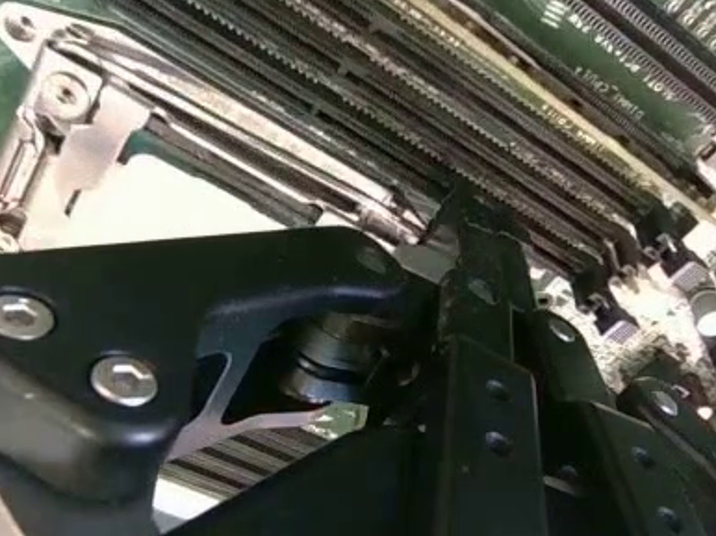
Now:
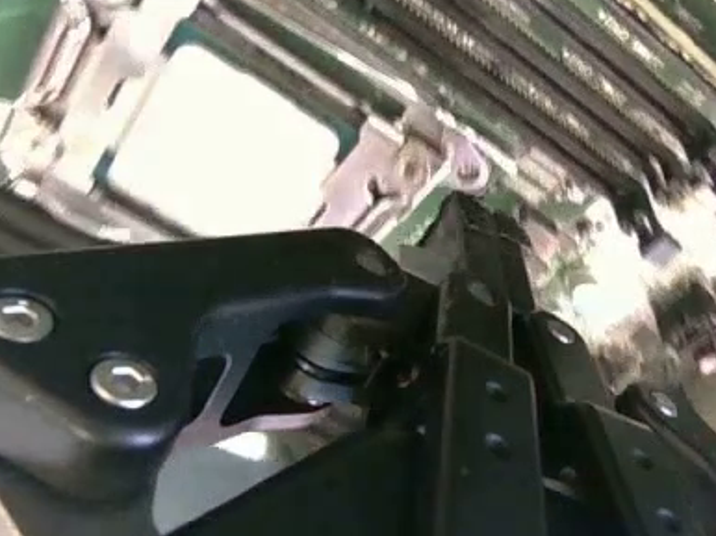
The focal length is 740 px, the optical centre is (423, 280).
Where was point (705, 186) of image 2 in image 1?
[657, 265]
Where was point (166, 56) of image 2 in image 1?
[120, 165]
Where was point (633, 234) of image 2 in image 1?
[590, 313]
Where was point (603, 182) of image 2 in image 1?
[558, 262]
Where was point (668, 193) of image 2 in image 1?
[622, 273]
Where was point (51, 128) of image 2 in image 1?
[12, 234]
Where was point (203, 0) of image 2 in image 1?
[154, 112]
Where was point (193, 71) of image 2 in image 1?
[149, 177]
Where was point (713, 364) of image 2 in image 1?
hidden
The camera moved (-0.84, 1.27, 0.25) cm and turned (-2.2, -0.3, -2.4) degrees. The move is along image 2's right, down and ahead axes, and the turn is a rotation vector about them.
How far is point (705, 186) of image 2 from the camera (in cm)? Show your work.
Same point in image 1: (657, 265)
Lens distortion: small
Corrected for the turn = (657, 265) rotated by (2.2, 0.3, 2.4) degrees = (663, 246)
Parallax in y = 246 − 186 = 60 px
Pixels from centre = 246 − 280 = -34 px
Depth = (focal length × move down − pixels from centre × move ahead) ÷ parallax = (740 × 1.27 − (-34) × 0.25) ÷ 60 = (939.8 − (-8.5)) ÷ 60 = 948.3 ÷ 60 = 15.8 cm
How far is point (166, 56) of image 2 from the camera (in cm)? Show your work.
Same point in image 1: (120, 165)
Lens distortion: small
Corrected for the turn = (120, 165) rotated by (2.2, 0.3, 2.4) degrees = (128, 123)
Parallax in y = 123 − 56 = 67 px
Pixels from centre = 123 − 280 = -157 px
Depth = (focal length × move down − pixels from centre × move ahead) ÷ parallax = (740 × 1.27 − (-157) × 0.25) ÷ 67 = (939.8 − (-39.25)) ÷ 67 = 979.05 ÷ 67 = 14.6 cm
